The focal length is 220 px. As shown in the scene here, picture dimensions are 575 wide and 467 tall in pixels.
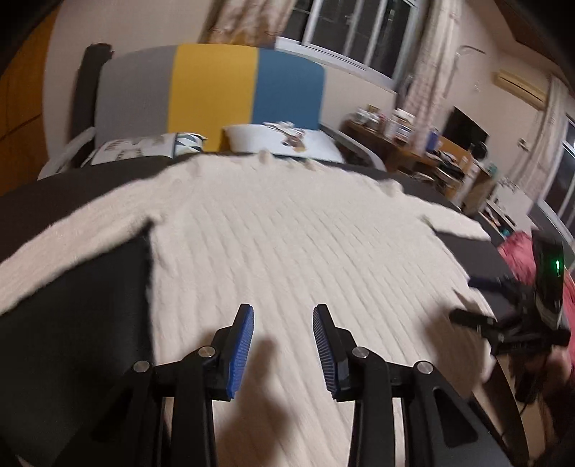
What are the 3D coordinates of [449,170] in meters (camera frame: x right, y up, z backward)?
(1.373, 0.665, -1.356)

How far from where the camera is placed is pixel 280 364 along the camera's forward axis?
5.89 inches

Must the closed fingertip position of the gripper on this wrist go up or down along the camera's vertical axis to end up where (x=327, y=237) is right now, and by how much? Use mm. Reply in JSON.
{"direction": "up", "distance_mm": 52}

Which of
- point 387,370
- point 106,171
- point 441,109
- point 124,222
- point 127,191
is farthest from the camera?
point 441,109

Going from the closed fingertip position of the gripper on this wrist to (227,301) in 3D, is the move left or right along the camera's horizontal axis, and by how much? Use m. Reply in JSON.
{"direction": "left", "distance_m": 0.047}

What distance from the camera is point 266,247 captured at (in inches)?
9.36

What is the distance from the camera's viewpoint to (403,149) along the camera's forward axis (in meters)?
1.036

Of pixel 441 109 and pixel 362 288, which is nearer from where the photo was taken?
pixel 362 288

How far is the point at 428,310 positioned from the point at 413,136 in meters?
1.722

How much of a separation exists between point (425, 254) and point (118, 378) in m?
0.413

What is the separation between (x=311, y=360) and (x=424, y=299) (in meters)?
0.171

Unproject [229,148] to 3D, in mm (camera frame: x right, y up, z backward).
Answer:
(-248, 473, -921)

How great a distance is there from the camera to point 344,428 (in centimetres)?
11.7

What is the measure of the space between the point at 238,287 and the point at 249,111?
3.115ft

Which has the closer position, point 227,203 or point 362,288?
point 362,288

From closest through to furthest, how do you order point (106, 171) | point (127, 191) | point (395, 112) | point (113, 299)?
point (113, 299), point (127, 191), point (106, 171), point (395, 112)

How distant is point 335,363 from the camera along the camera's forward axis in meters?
0.072

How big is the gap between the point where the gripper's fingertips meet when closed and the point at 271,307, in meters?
0.057

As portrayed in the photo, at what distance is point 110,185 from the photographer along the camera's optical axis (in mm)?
287

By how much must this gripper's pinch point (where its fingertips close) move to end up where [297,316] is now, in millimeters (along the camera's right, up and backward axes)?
(12, -21, -53)

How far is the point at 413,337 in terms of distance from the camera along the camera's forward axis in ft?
0.612

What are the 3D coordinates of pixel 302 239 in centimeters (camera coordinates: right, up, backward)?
(2.3, 1.4, -26.2)

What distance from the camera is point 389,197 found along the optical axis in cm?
43.5

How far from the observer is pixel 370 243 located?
28.6 centimetres

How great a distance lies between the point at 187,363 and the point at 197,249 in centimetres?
15.9

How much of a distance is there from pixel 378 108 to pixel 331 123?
0.399 meters

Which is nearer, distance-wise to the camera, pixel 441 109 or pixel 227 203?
pixel 227 203
